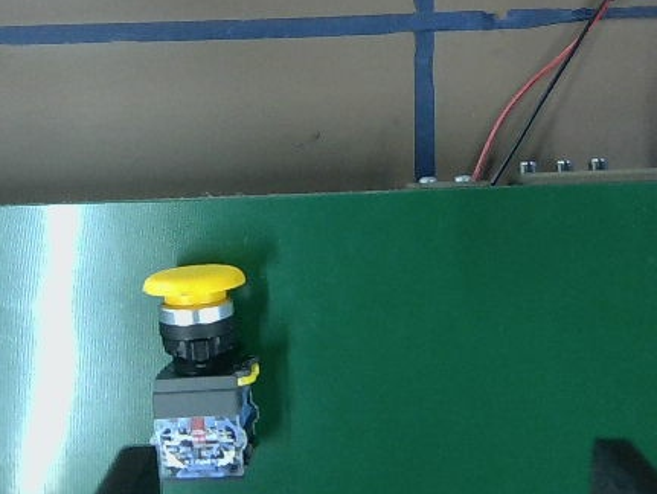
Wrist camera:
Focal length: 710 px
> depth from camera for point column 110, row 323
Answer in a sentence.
The distance from the camera to point column 110, row 323 is 11.6in.
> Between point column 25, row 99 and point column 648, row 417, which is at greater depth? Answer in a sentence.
In this photo, of point column 25, row 99 and point column 648, row 417, the more distant one is point column 25, row 99.
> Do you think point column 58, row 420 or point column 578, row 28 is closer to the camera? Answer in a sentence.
Comparing how far point column 58, row 420 and point column 578, row 28 are from the camera, the nearer is point column 58, row 420.
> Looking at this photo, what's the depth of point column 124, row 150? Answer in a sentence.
In this image, the depth of point column 124, row 150 is roughly 14.2in.
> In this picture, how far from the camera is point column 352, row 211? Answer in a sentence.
From the viewpoint of this photo, point column 352, row 211 is 11.2in away.
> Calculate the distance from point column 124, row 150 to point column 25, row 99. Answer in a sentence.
The distance of point column 124, row 150 from point column 25, row 99 is about 2.3in.
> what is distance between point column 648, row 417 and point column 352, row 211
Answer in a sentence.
The vector from point column 648, row 417 to point column 352, row 211 has a length of 5.6in.
